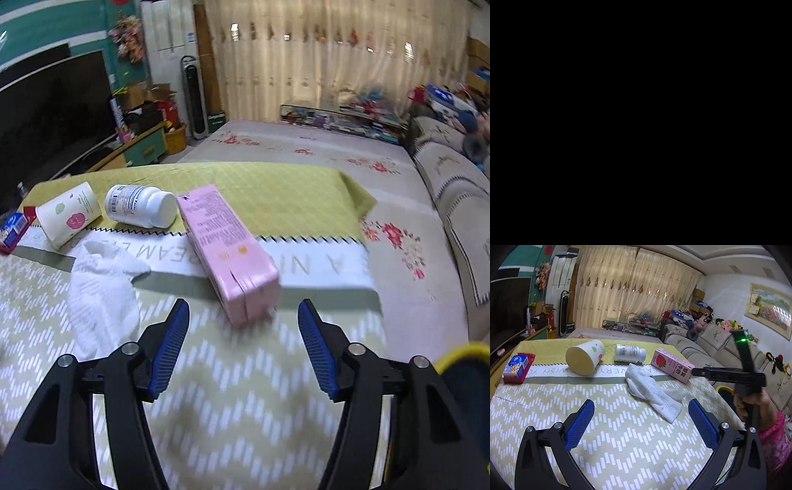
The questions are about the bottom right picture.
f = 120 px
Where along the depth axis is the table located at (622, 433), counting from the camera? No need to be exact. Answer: Close to 16 cm.
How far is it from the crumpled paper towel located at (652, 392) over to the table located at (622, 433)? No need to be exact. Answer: Roughly 10 cm in a straight line.
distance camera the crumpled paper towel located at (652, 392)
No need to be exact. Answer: Depth: 22 cm.
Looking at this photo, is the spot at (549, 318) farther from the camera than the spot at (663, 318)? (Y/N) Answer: N
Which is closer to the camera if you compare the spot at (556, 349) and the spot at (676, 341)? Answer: The spot at (556, 349), by the look of it.
